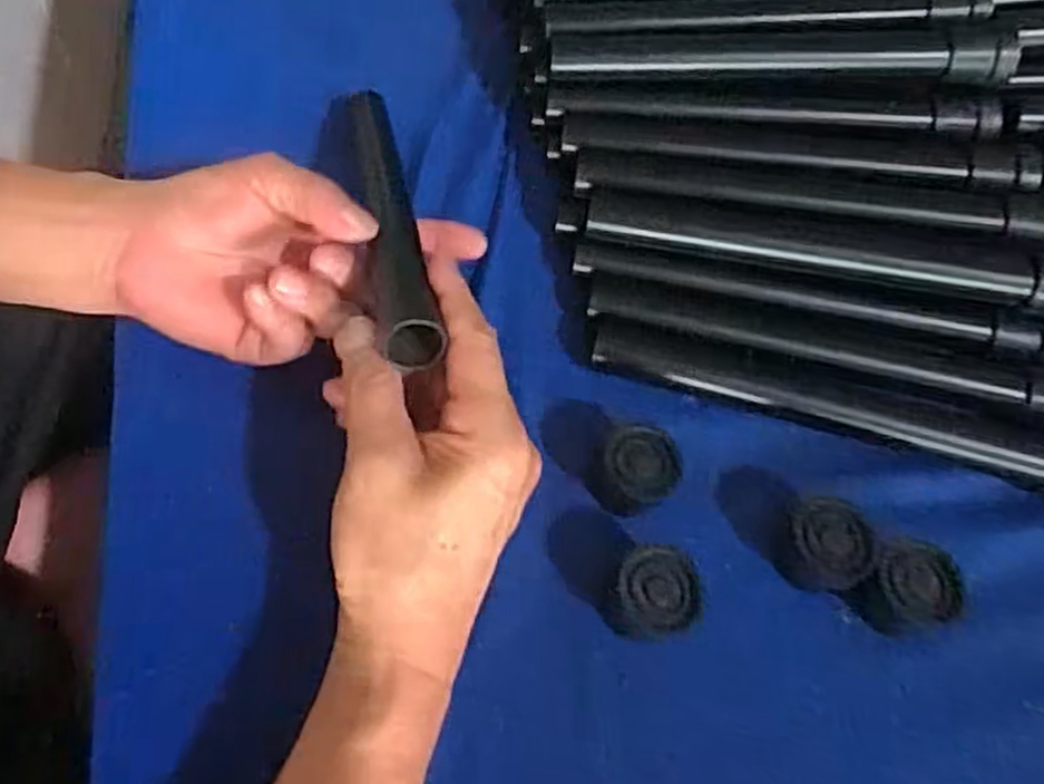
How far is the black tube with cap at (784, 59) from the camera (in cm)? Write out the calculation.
Endpoints: (552, 56), (1020, 56)
True size ≈ 25.5 cm
Size in pixels = 1020 − 552 = 468 px
Focal length ≈ 840 px
Distance = focal length × true size ÷ size in pixels = 840 × 25.5 ÷ 468 = 45.8 cm
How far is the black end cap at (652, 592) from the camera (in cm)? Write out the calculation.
Endpoints: (603, 598), (702, 598)
True size ≈ 4.1 cm
Size in pixels = 702 − 603 = 99 px
Distance = focal length × true size ÷ size in pixels = 840 × 4.1 ÷ 99 = 34.8 cm
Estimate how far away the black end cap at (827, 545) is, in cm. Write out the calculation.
Endpoints: (828, 498), (829, 593)
True size ≈ 4.1 cm
Size in pixels = √((829 − 828)² + (593 − 498)²) = 95 px
Distance = focal length × true size ÷ size in pixels = 840 × 4.1 ÷ 95 = 36.3 cm
